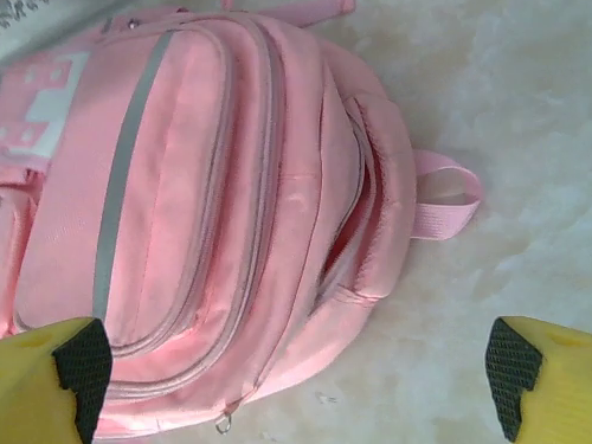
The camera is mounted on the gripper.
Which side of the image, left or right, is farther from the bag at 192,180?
right
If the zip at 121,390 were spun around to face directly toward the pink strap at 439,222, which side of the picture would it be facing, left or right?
right
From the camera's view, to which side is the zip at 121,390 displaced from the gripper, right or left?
left
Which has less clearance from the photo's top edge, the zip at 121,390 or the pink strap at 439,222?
the pink strap
